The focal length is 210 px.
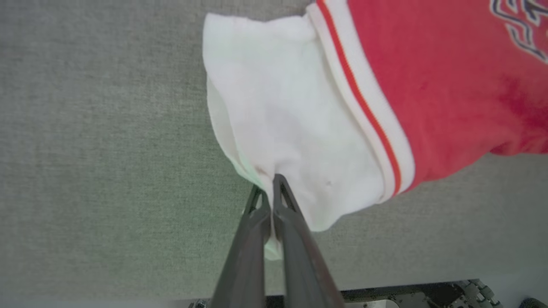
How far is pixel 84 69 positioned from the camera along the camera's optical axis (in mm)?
101

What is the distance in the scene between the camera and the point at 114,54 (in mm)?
101

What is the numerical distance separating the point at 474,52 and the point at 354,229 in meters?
0.127

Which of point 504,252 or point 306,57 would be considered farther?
point 504,252

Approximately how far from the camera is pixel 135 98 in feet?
0.347

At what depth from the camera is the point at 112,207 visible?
11.6cm

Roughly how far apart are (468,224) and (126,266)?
236mm

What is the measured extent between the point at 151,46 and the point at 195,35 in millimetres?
23

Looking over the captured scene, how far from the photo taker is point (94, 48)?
100 millimetres

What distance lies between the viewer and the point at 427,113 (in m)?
0.117

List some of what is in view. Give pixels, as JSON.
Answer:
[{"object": "garment", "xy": [295, 123]}]

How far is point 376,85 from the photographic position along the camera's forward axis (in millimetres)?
110

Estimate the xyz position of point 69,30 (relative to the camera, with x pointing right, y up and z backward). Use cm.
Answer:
(-10.0, 5.8, -9.7)

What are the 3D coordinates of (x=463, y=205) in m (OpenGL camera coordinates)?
(0.134, -0.041, -0.144)

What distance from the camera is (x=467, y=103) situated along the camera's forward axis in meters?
0.120

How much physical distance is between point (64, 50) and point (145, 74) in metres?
0.041

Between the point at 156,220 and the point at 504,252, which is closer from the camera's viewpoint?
the point at 156,220

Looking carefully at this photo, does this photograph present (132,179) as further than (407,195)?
No
